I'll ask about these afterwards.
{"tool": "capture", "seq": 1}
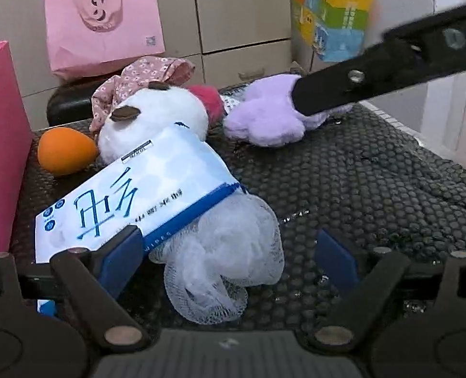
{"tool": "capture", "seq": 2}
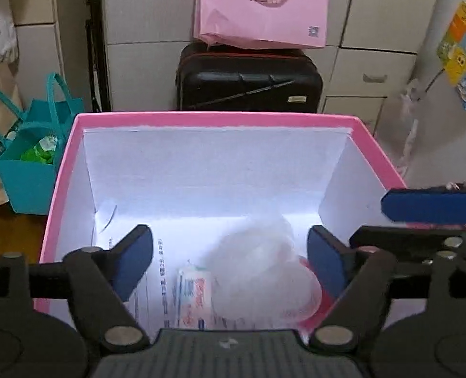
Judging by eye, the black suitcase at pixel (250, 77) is 31.6 inches from the camera.
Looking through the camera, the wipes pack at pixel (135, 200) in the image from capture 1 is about 7.0 inches away.
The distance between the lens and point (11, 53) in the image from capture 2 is 34.5 inches.
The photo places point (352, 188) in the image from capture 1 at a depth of 9.5 inches.
